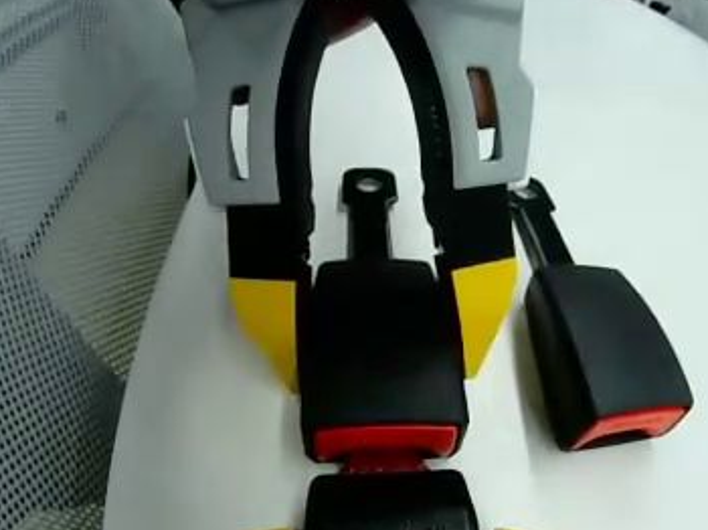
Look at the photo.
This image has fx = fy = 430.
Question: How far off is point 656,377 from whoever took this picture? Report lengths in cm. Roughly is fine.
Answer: 12 cm

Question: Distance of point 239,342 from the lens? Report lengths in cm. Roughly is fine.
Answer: 17 cm

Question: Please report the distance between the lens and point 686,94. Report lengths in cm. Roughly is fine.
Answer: 44 cm

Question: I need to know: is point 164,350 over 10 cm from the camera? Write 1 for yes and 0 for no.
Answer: 1

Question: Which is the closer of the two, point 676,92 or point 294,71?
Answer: point 294,71

